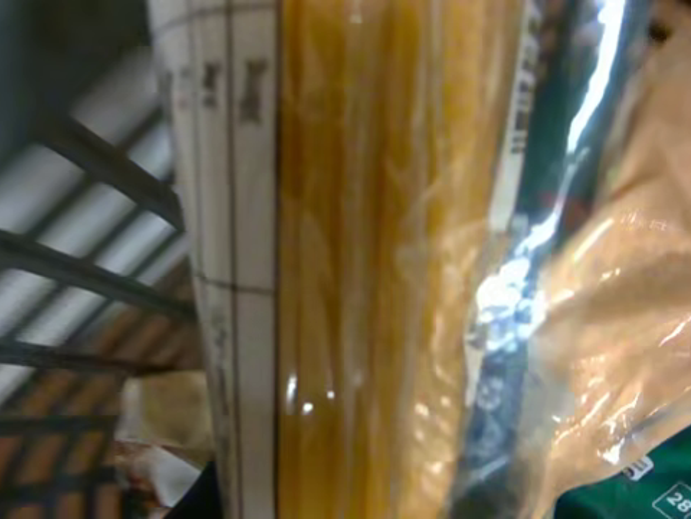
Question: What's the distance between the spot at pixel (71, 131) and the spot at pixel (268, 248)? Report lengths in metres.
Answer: around 0.098 metres

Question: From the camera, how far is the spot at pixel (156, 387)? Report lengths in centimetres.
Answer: around 22.9 centimetres

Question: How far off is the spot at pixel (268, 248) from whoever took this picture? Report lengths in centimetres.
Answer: around 6.3 centimetres

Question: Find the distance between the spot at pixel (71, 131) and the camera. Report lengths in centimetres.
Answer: around 12.8 centimetres

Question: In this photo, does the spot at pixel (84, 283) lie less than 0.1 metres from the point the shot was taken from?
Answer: no

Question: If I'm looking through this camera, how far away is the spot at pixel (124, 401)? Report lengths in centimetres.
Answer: around 22.5 centimetres

